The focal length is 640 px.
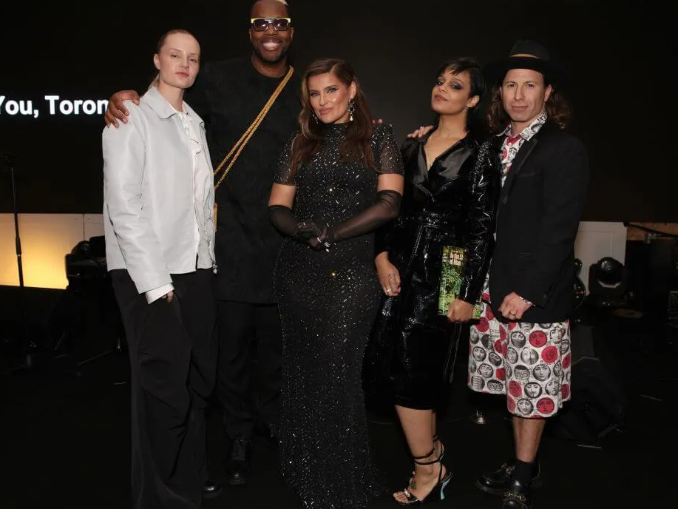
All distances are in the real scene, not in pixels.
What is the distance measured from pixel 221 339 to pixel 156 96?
3.81ft

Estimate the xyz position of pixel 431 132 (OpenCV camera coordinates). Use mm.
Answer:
(371, -491, 2601)

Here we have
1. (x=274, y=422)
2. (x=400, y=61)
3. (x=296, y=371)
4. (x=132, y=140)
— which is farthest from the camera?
(x=400, y=61)

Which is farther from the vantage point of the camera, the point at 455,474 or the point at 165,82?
the point at 455,474

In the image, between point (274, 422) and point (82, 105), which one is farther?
point (82, 105)

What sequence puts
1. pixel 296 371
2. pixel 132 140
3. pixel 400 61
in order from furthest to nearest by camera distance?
pixel 400 61 → pixel 296 371 → pixel 132 140

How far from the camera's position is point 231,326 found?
294cm

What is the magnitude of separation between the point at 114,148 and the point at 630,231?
18.3 ft

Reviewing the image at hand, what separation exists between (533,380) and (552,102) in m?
1.07

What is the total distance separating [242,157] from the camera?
9.21ft

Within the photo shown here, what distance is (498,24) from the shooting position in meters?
5.85

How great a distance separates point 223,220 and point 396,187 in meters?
0.89

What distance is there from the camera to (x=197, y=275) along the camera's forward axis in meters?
2.43

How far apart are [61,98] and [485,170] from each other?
4895 mm

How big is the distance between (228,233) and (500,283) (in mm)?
1197

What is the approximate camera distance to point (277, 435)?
3.16m

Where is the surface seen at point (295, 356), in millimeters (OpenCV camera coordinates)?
(-173, 404, 2551)

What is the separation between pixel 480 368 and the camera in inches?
105

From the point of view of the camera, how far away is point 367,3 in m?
5.83

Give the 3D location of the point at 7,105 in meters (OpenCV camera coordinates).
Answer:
(-3.10, -1.39, 5.98)

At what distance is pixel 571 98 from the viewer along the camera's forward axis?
594 centimetres

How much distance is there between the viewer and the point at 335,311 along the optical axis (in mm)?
2429

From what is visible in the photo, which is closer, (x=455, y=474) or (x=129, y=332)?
(x=129, y=332)
